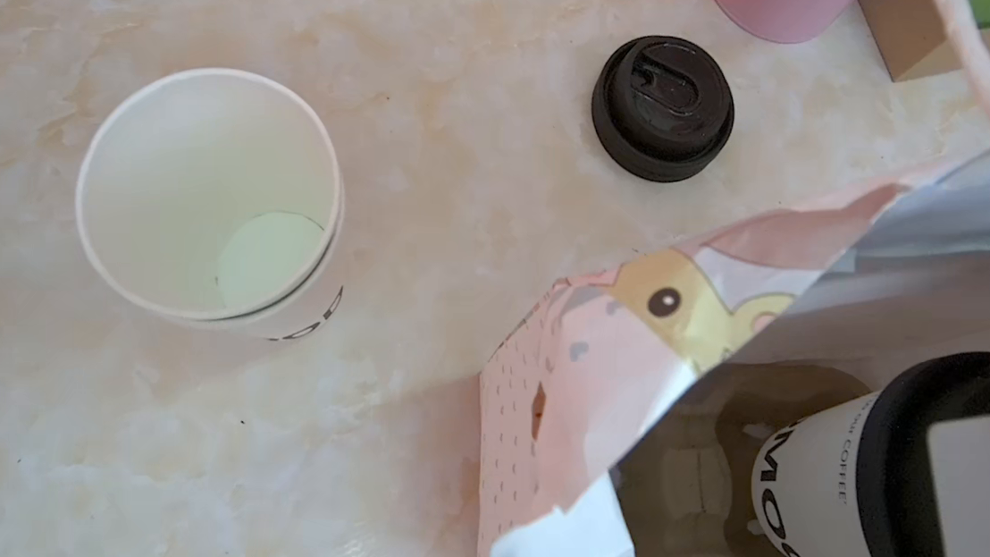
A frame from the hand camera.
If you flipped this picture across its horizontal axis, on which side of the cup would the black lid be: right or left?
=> Right.
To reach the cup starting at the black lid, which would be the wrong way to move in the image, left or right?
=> Right.
